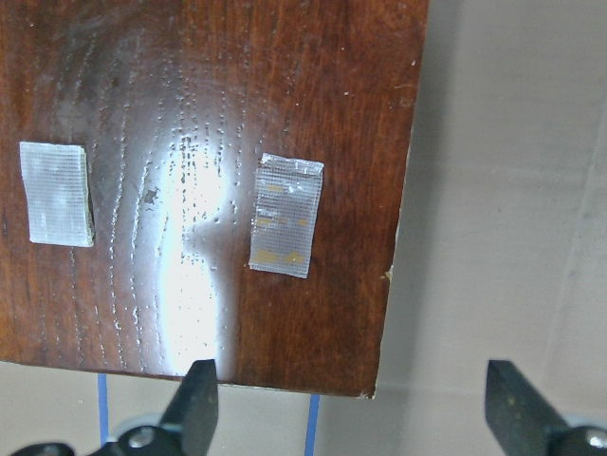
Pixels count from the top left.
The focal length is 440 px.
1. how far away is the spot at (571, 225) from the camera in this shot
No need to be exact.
423 millimeters
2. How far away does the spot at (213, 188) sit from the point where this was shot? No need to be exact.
228 millimeters
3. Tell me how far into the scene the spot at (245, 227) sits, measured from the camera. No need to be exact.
232 millimeters
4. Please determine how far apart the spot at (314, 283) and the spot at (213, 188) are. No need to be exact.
73 millimeters
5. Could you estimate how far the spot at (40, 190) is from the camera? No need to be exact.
227 millimeters
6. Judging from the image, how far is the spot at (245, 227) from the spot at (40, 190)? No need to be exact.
107 millimeters
